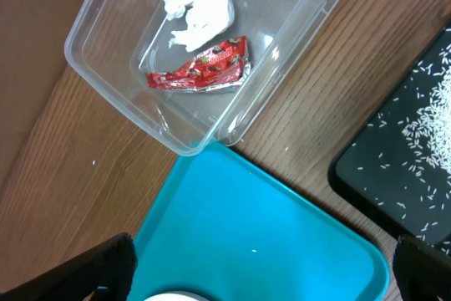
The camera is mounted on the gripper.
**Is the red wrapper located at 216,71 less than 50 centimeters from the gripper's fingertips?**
yes

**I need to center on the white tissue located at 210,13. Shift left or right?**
left

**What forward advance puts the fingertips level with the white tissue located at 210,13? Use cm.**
27.2 centimeters

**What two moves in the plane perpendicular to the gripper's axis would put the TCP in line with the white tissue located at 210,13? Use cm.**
6.2 centimeters left; 8.4 centimeters up

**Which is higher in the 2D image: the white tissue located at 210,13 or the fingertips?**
the white tissue located at 210,13

